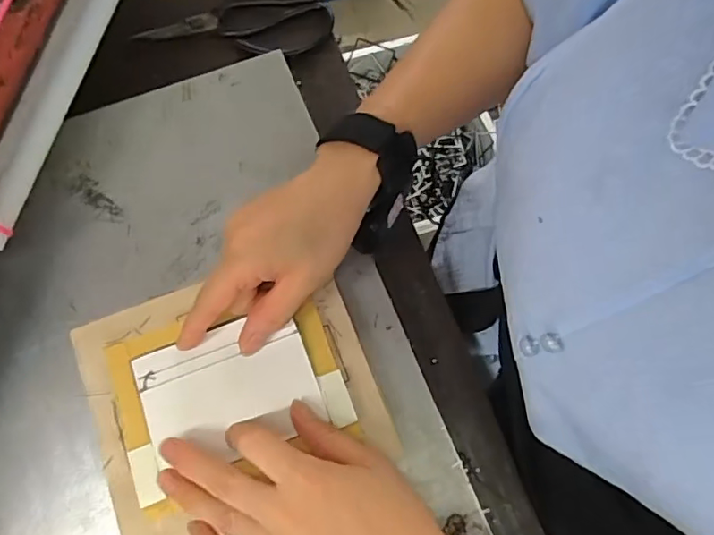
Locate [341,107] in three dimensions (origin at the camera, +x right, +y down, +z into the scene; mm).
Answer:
(-14, -142, 481)

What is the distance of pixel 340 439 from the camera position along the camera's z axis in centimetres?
32.0

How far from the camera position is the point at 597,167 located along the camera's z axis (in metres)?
0.26

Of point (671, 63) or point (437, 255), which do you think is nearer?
point (671, 63)

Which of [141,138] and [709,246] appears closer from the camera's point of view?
[709,246]

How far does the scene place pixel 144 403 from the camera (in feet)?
1.13

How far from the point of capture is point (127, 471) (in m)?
0.34

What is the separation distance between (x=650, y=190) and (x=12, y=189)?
374mm

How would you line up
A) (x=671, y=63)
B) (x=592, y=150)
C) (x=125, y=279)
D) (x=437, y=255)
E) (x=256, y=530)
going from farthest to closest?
1. (x=437, y=255)
2. (x=125, y=279)
3. (x=256, y=530)
4. (x=592, y=150)
5. (x=671, y=63)

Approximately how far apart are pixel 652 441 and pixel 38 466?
0.37 metres

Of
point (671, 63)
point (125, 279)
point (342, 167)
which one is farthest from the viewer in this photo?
point (125, 279)

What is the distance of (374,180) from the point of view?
0.34 m

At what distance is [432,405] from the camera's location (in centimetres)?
37.4

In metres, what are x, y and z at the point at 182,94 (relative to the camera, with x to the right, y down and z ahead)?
(-0.141, -0.140, 0.440)

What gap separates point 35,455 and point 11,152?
0.20 meters

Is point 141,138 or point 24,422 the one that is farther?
point 141,138

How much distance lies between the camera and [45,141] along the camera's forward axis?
1.200 feet

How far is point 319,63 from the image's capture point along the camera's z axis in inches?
19.20

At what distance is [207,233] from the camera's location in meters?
0.41

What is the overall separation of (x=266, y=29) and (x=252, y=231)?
0.870ft

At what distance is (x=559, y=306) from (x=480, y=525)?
0.545 feet

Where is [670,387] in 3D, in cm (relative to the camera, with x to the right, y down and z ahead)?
(14.2, 5.4, 24.6)

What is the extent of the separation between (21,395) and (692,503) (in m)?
0.40
